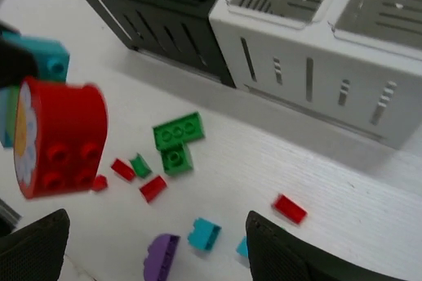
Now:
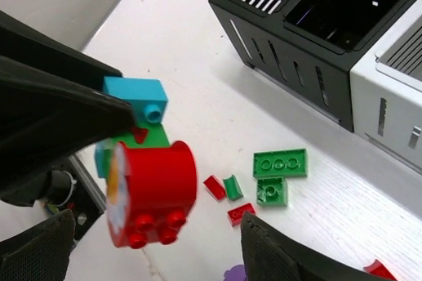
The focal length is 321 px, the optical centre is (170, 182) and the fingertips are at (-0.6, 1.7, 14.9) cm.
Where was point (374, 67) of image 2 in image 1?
[227, 10]
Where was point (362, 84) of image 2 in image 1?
[221, 29]
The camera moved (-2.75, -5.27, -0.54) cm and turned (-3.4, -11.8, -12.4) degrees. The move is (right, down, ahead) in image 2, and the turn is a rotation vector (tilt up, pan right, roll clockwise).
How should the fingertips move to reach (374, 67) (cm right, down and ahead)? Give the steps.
Match in image 1: (227, 10)
Lens distortion: small
Corrected for the turn = (227, 10) rotated by (3.4, 11.8, 12.4) degrees = (345, -4)
Shift in y = -4 - 67 = -71 px
Pixels from centre = -4 - 182 = -186 px
Depth = (focal length * move down - pixels from centre * move ahead) / shift = (321 * (-5.27) - (-186) * (-0.54)) / (-71) = (-1691.67 - 100.44) / (-71) = -1792.11 / (-71) = 25.2 cm
Right of the camera ~ 16.3 cm
Down from the camera ~ -9.1 cm
From the fingertips = (right, down, depth) - fingertips = (16.3, -9.1, 25.2) - (-0.6, 1.7, 14.9) = (16.9, -10.8, 10.3) cm
Would closing now pinch that exact spot? no
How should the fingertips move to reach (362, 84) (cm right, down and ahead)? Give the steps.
Match in image 1: (221, 29)
Lens distortion: small
Corrected for the turn = (221, 29) rotated by (3.4, 11.8, 12.4) degrees = (333, 17)
Shift in y = 17 - 84 = -67 px
Pixels from centre = 17 - 182 = -165 px
Depth = (focal length * move down - pixels from centre * move ahead) / shift = (321 * (-5.27) - (-165) * (-0.54)) / (-67) = (-1691.67 - 89.1) / (-67) = -1780.77 / (-67) = 26.6 cm
Right of the camera ~ 16.1 cm
Down from the camera ~ -8.2 cm
From the fingertips = (right, down, depth) - fingertips = (16.1, -8.2, 26.6) - (-0.6, 1.7, 14.9) = (16.7, -9.9, 11.7) cm
Would closing now pinch that exact spot? no
